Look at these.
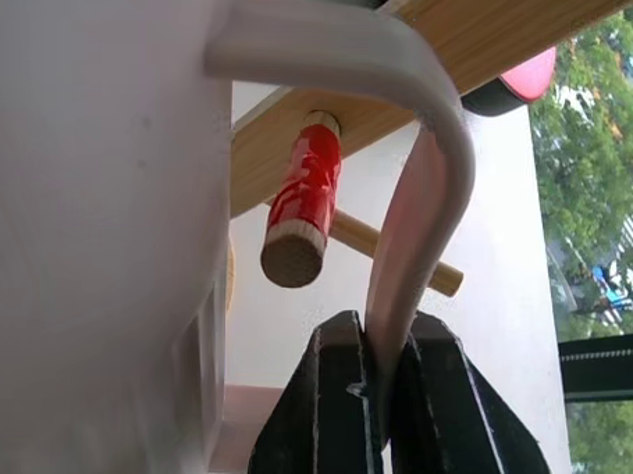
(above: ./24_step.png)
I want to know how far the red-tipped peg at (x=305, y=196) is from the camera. 3.9 inches.
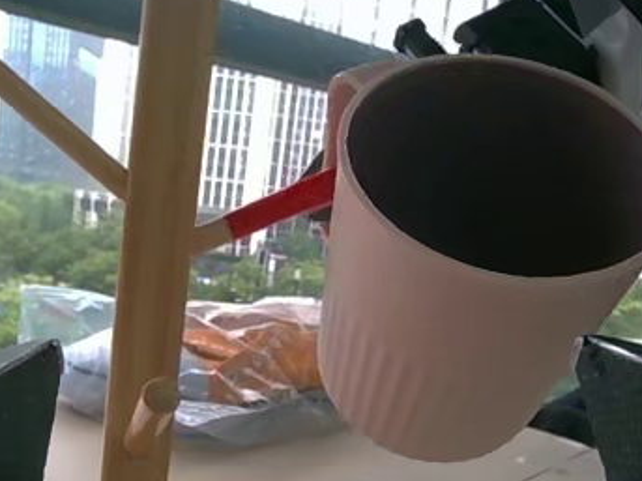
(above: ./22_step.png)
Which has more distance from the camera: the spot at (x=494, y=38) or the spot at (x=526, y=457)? The spot at (x=526, y=457).
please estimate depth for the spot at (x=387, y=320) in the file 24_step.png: 3.0 inches.
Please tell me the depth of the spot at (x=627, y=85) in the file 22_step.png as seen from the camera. 9.7 inches.
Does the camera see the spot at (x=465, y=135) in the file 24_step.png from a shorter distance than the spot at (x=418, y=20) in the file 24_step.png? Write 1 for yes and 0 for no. 1
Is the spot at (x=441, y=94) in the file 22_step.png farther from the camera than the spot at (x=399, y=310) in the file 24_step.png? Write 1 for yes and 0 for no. 1
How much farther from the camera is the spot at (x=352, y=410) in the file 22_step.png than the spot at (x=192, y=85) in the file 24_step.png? 5.8 inches.
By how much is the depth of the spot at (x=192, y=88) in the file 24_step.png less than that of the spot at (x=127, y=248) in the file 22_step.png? 5.3 inches.
